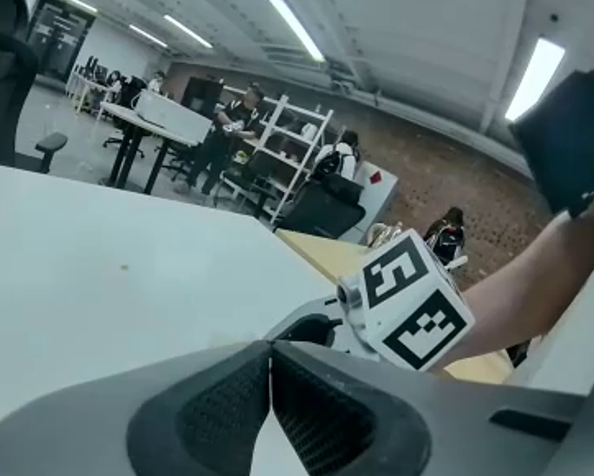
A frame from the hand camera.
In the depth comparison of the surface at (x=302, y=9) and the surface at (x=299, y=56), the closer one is the surface at (x=302, y=9).
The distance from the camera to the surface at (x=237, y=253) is 0.49 m.
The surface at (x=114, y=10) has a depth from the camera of 3.16 m.
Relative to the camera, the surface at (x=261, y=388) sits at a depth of 0.10 m.
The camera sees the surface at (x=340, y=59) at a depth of 3.23 m.
